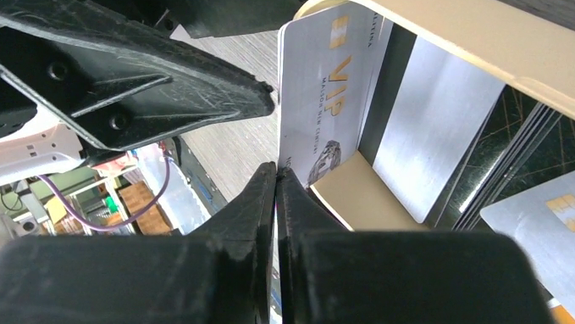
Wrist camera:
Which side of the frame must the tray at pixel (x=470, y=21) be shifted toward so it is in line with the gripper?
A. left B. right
A
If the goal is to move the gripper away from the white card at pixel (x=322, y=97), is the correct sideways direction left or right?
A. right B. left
B
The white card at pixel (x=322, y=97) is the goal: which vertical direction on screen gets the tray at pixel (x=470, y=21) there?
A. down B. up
A
